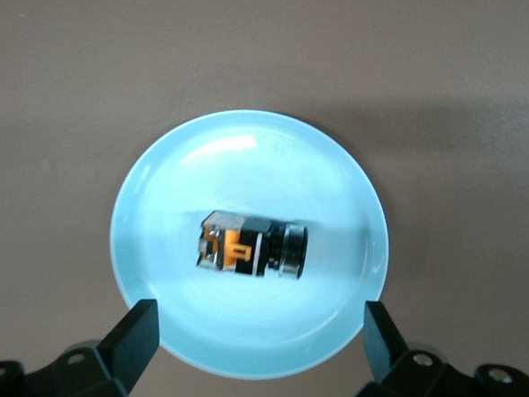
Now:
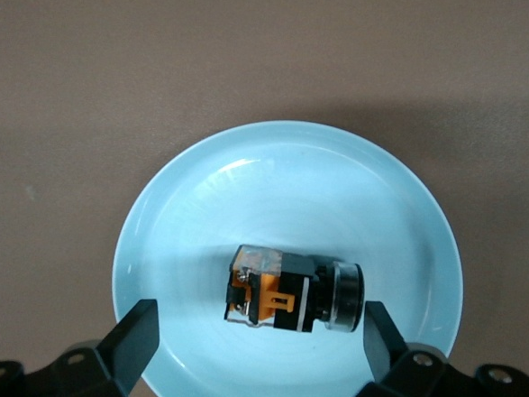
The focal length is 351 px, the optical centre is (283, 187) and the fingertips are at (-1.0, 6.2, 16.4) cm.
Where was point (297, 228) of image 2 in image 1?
[261, 199]
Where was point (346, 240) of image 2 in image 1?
[300, 209]
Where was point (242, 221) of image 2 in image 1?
[216, 191]
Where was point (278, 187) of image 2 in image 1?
[246, 164]
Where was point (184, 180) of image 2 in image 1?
[169, 156]
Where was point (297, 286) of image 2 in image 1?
[253, 239]
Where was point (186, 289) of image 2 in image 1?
[170, 244]
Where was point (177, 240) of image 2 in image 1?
[163, 206]
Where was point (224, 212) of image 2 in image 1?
[202, 183]
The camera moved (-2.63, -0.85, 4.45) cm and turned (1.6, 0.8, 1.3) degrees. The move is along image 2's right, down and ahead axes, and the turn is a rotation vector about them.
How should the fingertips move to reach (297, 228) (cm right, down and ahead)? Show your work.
Same point in image 1: (261, 199)
Lens distortion: small
Corrected for the turn = (261, 199) rotated by (-1.6, -0.8, -1.3) degrees = (256, 209)
Parallax in x = 256 - 297 = -41 px
Pixels from centre = 256 - 283 = -27 px
Depth = (focal length × move right - pixels from centre × move ahead) / parallax = (351 × (-2.63) - (-27) × 4.45) / (-41) = (-923.13 - (-120.15)) / (-41) = -802.98 / (-41) = 19.6 cm
Right of the camera = (x - centre x) × depth / focal length = (297 - 283) × 19.6 / 351 = 0.8 cm
Down from the camera = (y - centre y) × depth / focal length = (228 - 187) × 19.6 / 351 = 2.3 cm
Offset = (right, down, depth) - fingertips = (0.8, 2.3, 19.6) - (-1.0, 6.2, 16.4) = (1.8, -3.9, 3.2) cm
Between the fingers? no
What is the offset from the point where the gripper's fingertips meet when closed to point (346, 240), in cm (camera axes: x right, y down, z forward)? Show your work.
Same point in image 1: (300, 209)
Lens distortion: small
Corrected for the turn = (300, 209) rotated by (-1.6, -0.8, -1.3) degrees = (296, 219)
Parallax in x = 296 - 346 = -50 px
Pixels from centre = 296 - 283 = 13 px
Depth = (focal length × move right - pixels from centre × move ahead) / parallax = (351 × (-2.63) - 13 × 4.45) / (-50) = (-923.13 - 57.85) / (-50) = -980.98 / (-50) = 19.6 cm
Right of the camera = (x - centre x) × depth / focal length = (346 - 283) × 19.6 / 351 = 3.5 cm
Down from the camera = (y - centre y) × depth / focal length = (240 - 187) × 19.6 / 351 = 3.0 cm
Offset = (right, down, depth) - fingertips = (3.5, 3.0, 19.6) - (-1.0, 6.2, 16.4) = (4.5, -3.2, 3.2) cm
Between the fingers? no
